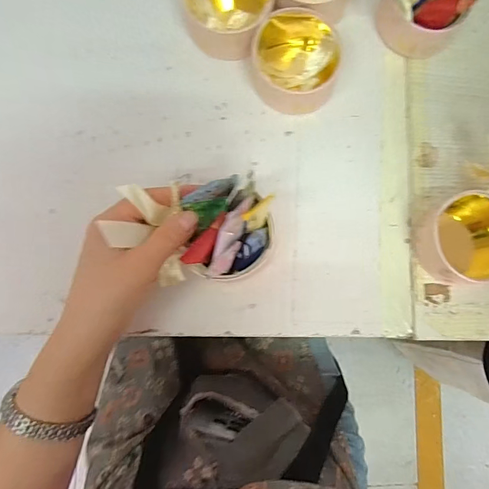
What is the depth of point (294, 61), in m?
0.34
